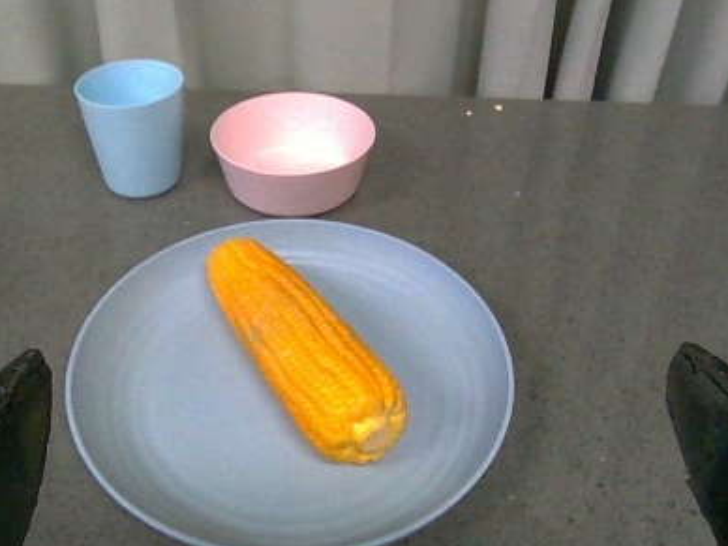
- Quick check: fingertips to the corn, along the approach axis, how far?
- 200 millimeters.
